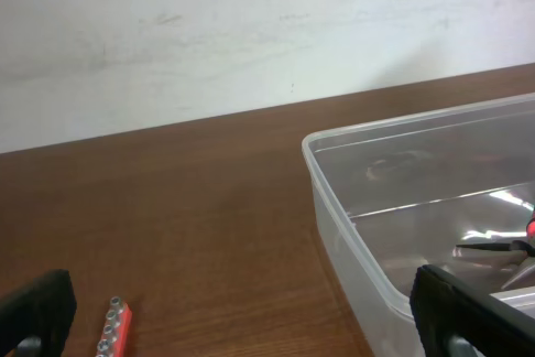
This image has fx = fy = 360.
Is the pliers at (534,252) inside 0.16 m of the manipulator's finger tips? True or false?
False.
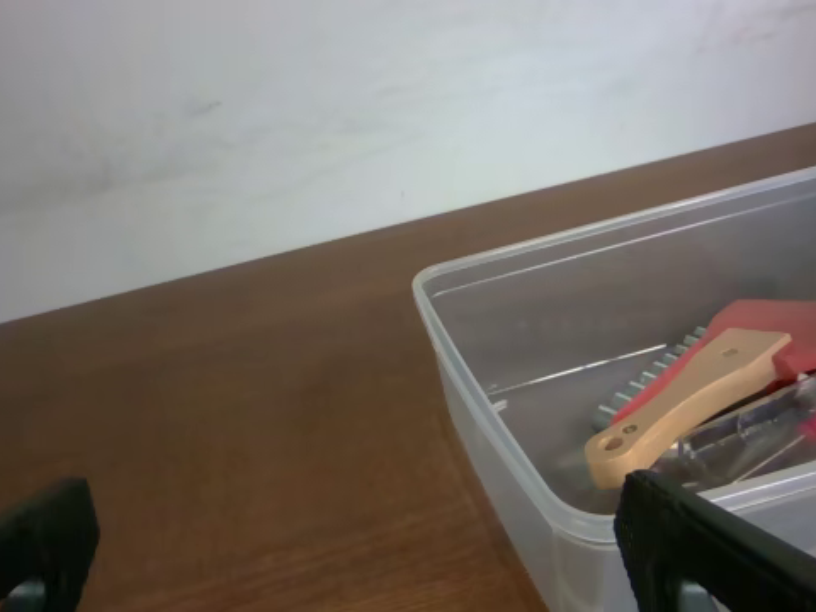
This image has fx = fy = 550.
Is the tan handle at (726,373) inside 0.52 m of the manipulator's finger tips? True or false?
True.
